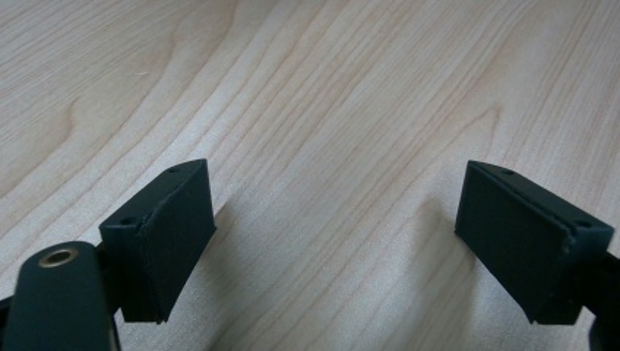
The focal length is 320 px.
1. How far away does point (236, 163) sit from the point where this was shot, in centimeters? A rough figure will do.
Roughly 11cm
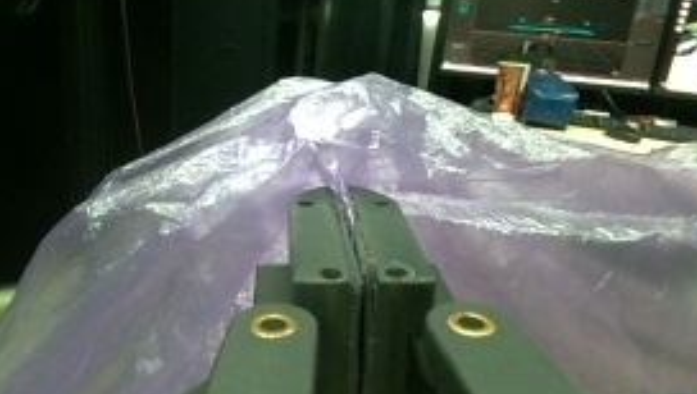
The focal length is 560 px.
2. How far away does point (470, 211) sit from the point where this was shot, in centimeters? A rough figure will do.
Roughly 13cm
